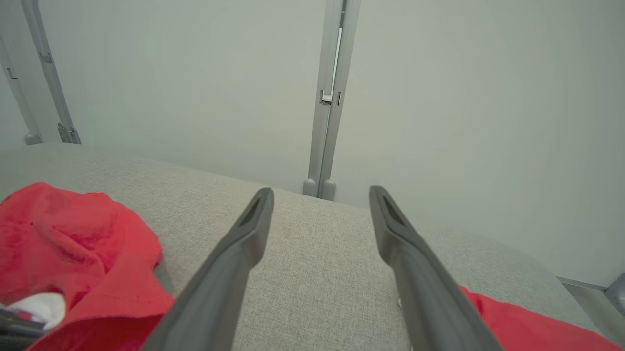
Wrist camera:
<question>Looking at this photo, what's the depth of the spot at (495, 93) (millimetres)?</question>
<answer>Approximately 520 mm</answer>
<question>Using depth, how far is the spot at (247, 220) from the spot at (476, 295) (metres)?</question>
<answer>Approximately 0.255 m</answer>
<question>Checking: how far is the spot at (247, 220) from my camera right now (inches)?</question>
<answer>Approximately 3.5 in</answer>
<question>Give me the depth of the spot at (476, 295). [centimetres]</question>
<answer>Approximately 23.2 cm</answer>
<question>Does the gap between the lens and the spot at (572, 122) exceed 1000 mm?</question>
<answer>No</answer>
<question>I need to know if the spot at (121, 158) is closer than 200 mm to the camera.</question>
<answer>No</answer>
